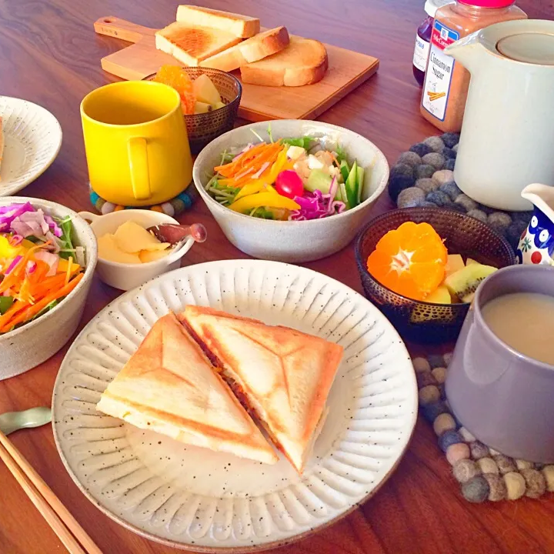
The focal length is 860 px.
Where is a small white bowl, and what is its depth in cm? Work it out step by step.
Position in the image: (294, 231)
Edge pixels: (203, 201), (383, 190)
Apparent size = √((383 - 203)² + (201 - 190)²) = 180 px
Actual size ≈ 13.9 cm
Distance = focal length · actual size / apparent size = 860 · 13.9 / 180 = 66.4 cm
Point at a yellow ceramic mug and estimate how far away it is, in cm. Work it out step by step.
Position in the image: (135, 142)
Edge pixels: (120, 82), (152, 204)
Apparent size = √((152 - 120)² + (204 - 82)²) = 126 px
Actual size ≈ 10.2 cm
Distance = focal length · actual size / apparent size = 860 · 10.2 / 126 = 69.6 cm
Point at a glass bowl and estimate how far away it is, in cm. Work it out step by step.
Position in the image: (456, 243)
Edge pixels: (387, 317), (475, 218)
Apparent size = √((475 - 387)² + (317 - 218)²) = 132 px
Actual size ≈ 9.5 cm
Distance = focal length · actual size / apparent size = 860 · 9.5 / 132 = 61.9 cm
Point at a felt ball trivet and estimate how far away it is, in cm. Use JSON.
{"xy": [443, 191], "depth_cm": 70.1}
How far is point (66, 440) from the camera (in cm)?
52.8
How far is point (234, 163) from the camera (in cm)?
69.9
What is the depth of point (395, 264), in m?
0.60
